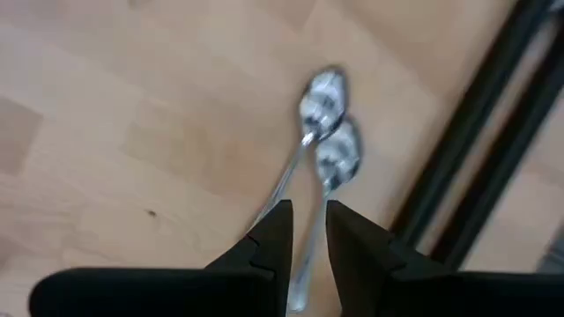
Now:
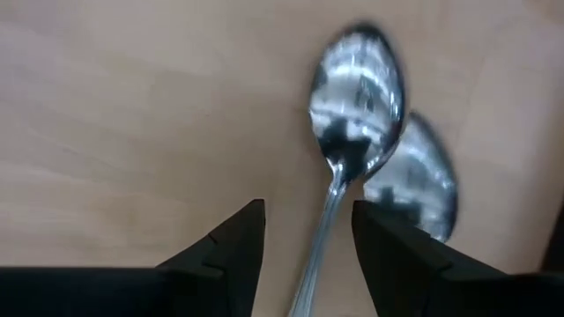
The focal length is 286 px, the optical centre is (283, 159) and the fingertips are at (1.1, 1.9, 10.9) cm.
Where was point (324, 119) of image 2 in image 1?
[308, 107]
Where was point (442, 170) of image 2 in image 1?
[355, 151]
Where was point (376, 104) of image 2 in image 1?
[332, 105]
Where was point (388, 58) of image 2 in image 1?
[343, 86]
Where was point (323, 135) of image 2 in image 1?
[306, 114]
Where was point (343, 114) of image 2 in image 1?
[316, 109]
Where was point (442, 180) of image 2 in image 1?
[354, 156]
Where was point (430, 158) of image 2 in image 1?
[352, 143]
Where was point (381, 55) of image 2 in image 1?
[340, 84]
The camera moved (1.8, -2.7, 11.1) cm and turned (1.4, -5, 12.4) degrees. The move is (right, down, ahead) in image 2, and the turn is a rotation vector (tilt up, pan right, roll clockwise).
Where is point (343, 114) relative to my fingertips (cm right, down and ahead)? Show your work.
Match in image 1: (316, 109)
Lens distortion: small, but there's too little parallax to triangulate reliably
Depth ≈ 9.9 cm
Right of the camera = (x - centre x) · depth / focal length = (343 - 283) · 9.9 / 286 = 2.1 cm
Down from the camera = (y - centre y) · depth / focal length = (114 - 159) · 9.9 / 286 = -1.6 cm
From the fingertips = (right, down, depth) - fingertips = (2.1, -1.6, 9.9) - (1.1, 1.9, 10.9) = (1.0, -3.5, -1.0) cm
Between the fingers? no
